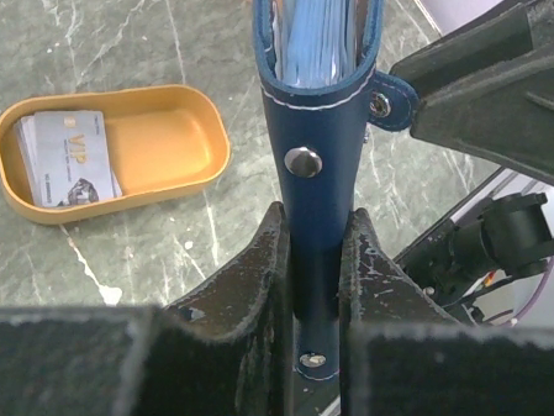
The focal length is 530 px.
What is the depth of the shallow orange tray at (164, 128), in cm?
48.1
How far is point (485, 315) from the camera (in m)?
0.656
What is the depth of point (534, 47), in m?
0.177
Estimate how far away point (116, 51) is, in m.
0.538
